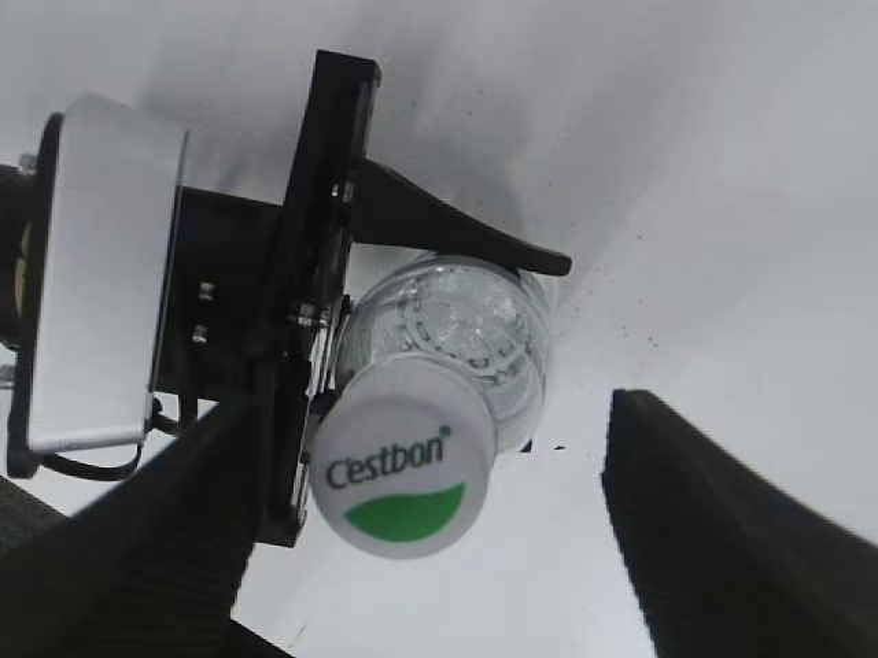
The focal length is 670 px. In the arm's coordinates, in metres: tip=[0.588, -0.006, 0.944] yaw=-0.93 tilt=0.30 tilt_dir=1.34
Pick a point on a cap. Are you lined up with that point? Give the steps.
Cap: pixel (405, 473)
Spot straight below the gripper: (435, 445)
Offset right in the image ~ -0.004 m
Offset up in the image ~ -0.002 m
Image right, in the arm's axes = (cos(yaw), sin(yaw)) = (cos(-0.93), sin(-0.93)) = (0.598, -0.802)
Image up, in the arm's axes = (-sin(yaw), cos(yaw)) = (0.802, 0.598)
Move = offset right * image right + offset up * image up = -0.004 * (0.598, -0.802) + (-0.002) * (0.802, 0.598) = (-0.004, 0.002) m
New position = tip + move = (0.588, -0.006) + (-0.004, 0.002) = (0.584, -0.004) m
Length of the move = sqrt((-0.004)**2 + 0.002**2) = 0.004 m
Lined up (within 0.02 m)? 0.004 < 0.02, so yes
